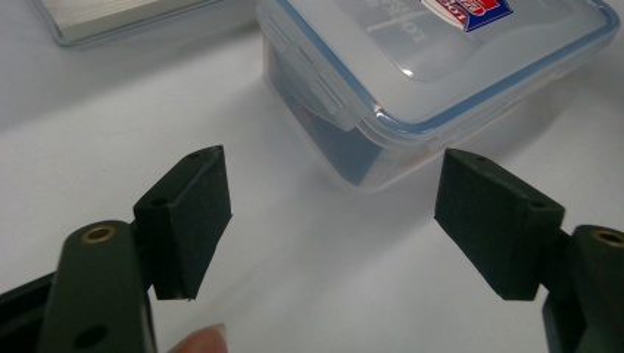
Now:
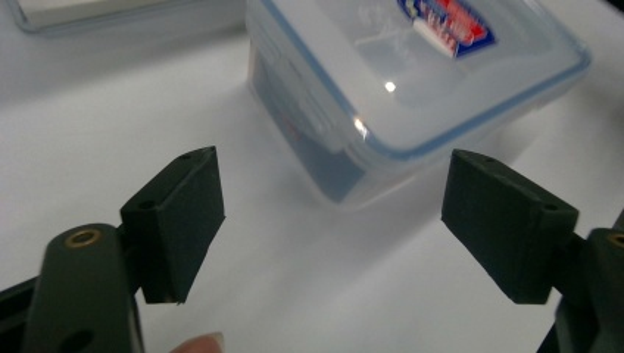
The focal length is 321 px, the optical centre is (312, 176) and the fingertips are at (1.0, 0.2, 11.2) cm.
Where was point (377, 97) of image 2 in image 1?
[387, 74]
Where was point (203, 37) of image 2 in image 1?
[219, 37]
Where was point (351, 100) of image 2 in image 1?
[360, 79]
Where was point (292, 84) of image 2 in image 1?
[303, 70]
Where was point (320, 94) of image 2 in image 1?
[330, 76]
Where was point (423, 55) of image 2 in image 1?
[434, 32]
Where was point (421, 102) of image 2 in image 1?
[433, 75]
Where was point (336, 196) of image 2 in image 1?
[354, 178]
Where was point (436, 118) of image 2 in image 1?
[449, 90]
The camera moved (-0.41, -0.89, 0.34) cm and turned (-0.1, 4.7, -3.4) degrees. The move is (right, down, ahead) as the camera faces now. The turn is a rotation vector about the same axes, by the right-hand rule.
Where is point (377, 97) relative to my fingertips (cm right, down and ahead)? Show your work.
Same point in image 1: (387, 74)
Lens distortion: small
Without the rotation = (387, 74) rotated by (0.1, -4.7, 3.4) degrees = (366, 79)
Shift in y = 79 - 97 = -18 px
Pixels from centre = 79 - 176 = -97 px
Depth = (focal length * move down - pixels from centre * move ahead) / shift = (321 * (-0.89) - (-97) * 0.34) / (-18) = (-285.69 - (-32.98)) / (-18) = -252.71 / (-18) = 14.0 cm
Right of the camera = (x - centre x) * depth / focal length = (377 - 312) * 14.0 / 321 = 2.8 cm
Down from the camera = (y - centre y) * depth / focal length = (97 - 176) * 14.0 / 321 = -3.4 cm
From the fingertips = (right, down, depth) - fingertips = (2.8, -3.4, 14.0) - (1.0, 0.2, 11.2) = (1.8, -3.6, 2.8) cm
Between the fingers? no
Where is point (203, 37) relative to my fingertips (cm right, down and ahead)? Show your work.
Same point in image 1: (219, 37)
Lens distortion: small
Without the rotation = (219, 37) rotated by (0.1, -4.7, 3.4) degrees = (198, 26)
Shift in y = 26 - 37 = -11 px
Pixels from centre = 26 - 176 = -150 px
Depth = (focal length * move down - pixels from centre * move ahead) / shift = (321 * (-0.89) - (-150) * 0.34) / (-11) = (-285.69 - (-51)) / (-11) = -234.69 / (-11) = 21.3 cm
Right of the camera = (x - centre x) * depth / focal length = (203 - 312) * 21.3 / 321 = -7.2 cm
Down from the camera = (y - centre y) * depth / focal length = (37 - 176) * 21.3 / 321 = -9.2 cm
From the fingertips = (right, down, depth) - fingertips = (-7.2, -9.2, 21.3) - (1.0, 0.2, 11.2) = (-8.2, -9.4, 10.1) cm
Between the fingers? no
